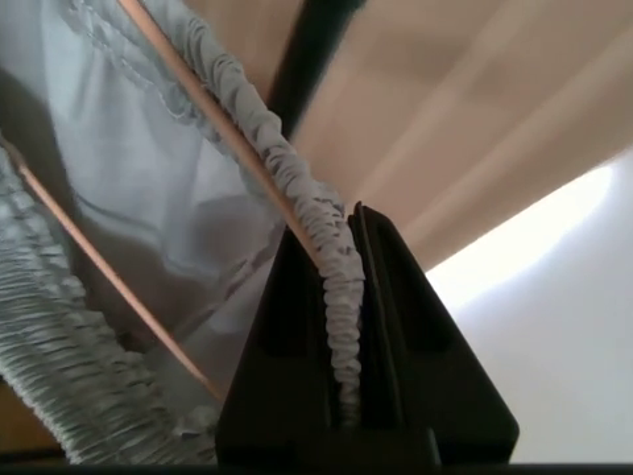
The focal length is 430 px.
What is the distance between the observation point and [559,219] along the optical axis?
0.874 meters

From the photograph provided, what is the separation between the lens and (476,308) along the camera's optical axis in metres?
1.043

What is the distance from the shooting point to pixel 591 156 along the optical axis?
32.28 inches

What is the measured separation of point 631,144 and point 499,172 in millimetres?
240

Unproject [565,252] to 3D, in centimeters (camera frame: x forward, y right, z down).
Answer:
(86.5, 49.7, 3.1)

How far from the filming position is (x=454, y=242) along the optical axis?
1113 millimetres

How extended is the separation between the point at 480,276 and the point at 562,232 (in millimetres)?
224

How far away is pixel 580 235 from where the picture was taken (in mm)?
838

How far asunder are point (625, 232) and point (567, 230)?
107 mm

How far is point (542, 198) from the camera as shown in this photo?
90.4cm

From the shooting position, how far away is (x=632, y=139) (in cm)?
76.0

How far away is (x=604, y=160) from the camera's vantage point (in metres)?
0.796

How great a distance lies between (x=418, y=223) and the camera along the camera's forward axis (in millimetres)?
1141

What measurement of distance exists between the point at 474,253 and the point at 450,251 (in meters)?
0.082

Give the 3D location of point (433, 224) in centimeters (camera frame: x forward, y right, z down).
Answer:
(113.4, 30.4, -3.2)

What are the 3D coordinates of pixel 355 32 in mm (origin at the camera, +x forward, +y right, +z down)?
(540, 48, -259)
